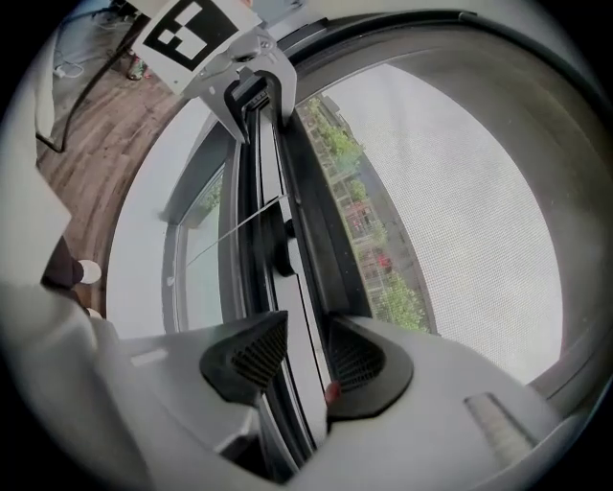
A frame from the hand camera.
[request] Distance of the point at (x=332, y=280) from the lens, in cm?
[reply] 11.2 cm.
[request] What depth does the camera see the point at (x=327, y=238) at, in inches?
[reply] 4.7 in.
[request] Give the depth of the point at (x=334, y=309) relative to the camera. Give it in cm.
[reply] 10.6 cm.
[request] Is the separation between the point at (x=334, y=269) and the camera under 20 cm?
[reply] Yep.
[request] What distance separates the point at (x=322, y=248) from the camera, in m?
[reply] 0.119 m.
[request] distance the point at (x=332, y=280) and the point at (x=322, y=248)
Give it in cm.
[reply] 2.7 cm.
